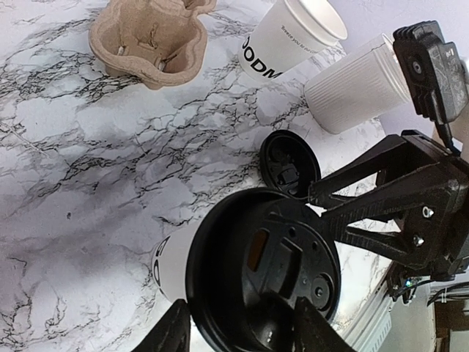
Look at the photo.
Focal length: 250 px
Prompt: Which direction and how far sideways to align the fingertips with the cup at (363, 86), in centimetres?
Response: right 16.7 cm

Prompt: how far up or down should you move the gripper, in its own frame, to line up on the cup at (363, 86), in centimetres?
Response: up 8.3 cm

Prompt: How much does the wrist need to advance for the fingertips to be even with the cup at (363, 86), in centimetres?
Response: 25.4 cm

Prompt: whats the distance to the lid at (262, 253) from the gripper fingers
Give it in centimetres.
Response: 2.6 cm

